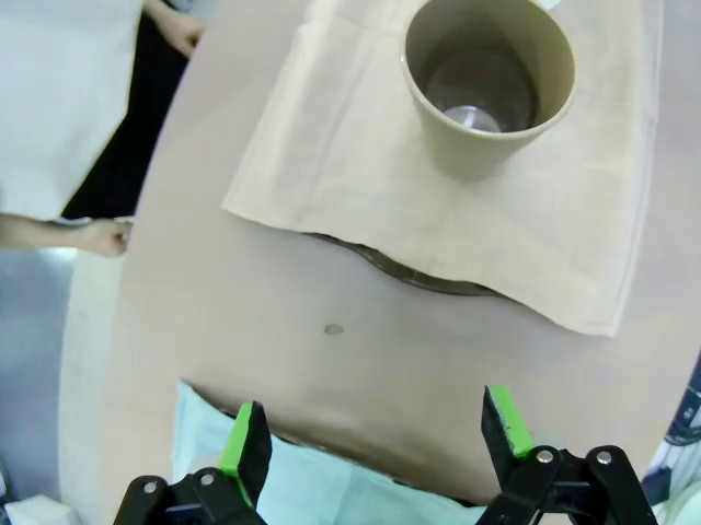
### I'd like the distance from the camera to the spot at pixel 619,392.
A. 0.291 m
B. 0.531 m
A

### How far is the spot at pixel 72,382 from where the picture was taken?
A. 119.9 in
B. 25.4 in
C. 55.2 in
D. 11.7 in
C

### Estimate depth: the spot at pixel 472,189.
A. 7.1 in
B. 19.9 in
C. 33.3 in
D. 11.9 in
D

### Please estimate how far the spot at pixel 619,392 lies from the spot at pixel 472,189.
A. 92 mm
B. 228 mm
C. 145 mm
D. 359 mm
B

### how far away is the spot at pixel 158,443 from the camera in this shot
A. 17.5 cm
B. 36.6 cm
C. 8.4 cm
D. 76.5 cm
B

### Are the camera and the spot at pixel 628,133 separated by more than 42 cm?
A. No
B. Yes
A

